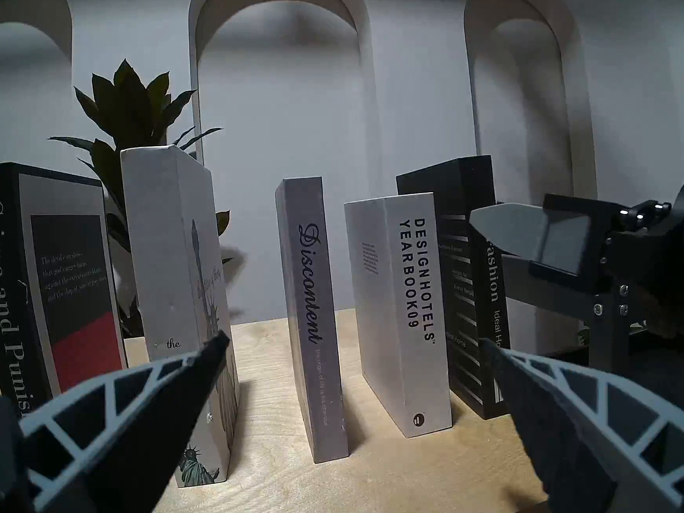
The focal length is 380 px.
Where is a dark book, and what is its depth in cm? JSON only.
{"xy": [460, 184], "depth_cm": 36.4}
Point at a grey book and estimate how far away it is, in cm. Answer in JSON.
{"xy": [298, 195], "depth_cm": 29.4}
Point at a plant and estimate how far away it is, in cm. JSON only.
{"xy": [131, 111], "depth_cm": 118.5}
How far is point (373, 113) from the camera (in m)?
1.769
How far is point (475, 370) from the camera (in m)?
0.367
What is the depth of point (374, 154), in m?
1.823
